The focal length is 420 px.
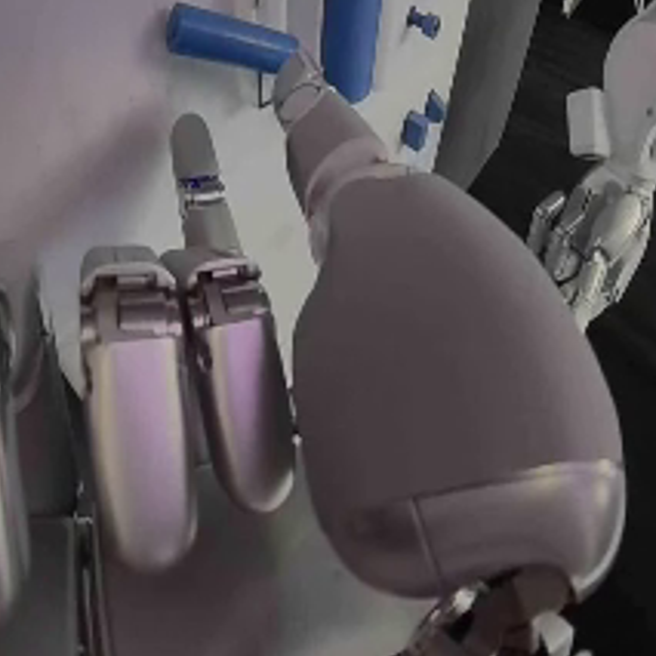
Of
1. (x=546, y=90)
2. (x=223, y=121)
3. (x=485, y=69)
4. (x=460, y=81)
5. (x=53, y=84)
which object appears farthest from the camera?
(x=546, y=90)

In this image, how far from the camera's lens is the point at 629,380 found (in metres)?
0.89

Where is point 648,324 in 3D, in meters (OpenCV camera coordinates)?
(0.893, 0.042, 0.973)

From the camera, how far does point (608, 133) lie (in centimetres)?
31.5

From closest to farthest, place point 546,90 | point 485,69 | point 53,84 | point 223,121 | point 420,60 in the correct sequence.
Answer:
point 53,84
point 223,121
point 420,60
point 485,69
point 546,90

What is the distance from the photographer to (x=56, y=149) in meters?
0.11

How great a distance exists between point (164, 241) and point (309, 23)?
0.335 ft

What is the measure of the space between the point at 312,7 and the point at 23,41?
120 mm

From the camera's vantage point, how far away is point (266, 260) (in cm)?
24.7

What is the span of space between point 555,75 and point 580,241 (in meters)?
1.69

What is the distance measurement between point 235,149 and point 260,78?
0.108 feet

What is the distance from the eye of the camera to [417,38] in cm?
26.0

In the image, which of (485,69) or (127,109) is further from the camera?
(485,69)

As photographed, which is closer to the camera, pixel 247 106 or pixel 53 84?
pixel 53 84

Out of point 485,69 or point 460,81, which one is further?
point 485,69

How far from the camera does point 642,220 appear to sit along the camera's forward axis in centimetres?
32.5

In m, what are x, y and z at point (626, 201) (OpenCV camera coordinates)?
(0.284, -0.079, 0.324)

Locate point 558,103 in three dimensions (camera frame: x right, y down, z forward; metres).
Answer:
(0.997, -0.709, 1.473)

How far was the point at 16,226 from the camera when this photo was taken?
0.364 feet

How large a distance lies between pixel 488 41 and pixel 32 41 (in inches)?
19.15

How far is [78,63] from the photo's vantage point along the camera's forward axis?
0.10m

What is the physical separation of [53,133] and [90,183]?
0.074 feet

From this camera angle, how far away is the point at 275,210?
0.23m
